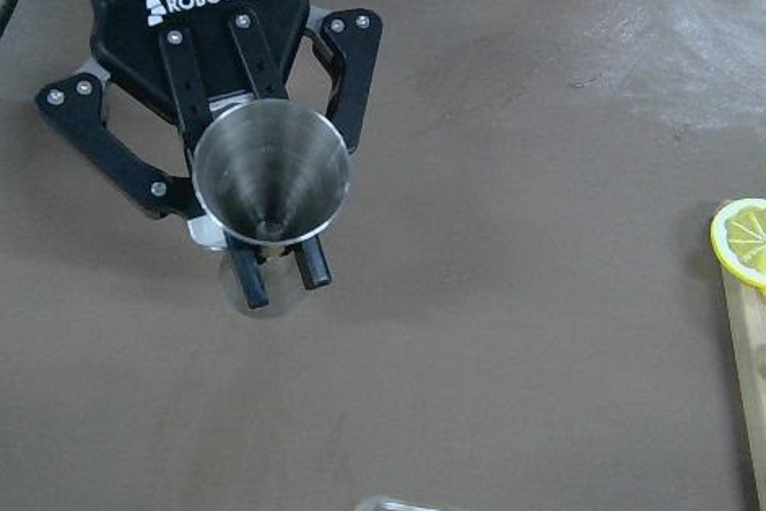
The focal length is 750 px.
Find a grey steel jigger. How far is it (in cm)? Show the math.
Pixel: (272, 160)
Endpoints: (192, 172), (347, 172)
Size in pixels = 347 − 192 = 155 px
Real size ≈ 4.4 cm
Depth = focal length × real size ÷ size in pixels = 750 × 4.4 ÷ 155 = 21.3 cm
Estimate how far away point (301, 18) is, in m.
0.264
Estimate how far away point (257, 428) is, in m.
0.392
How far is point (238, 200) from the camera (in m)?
0.232
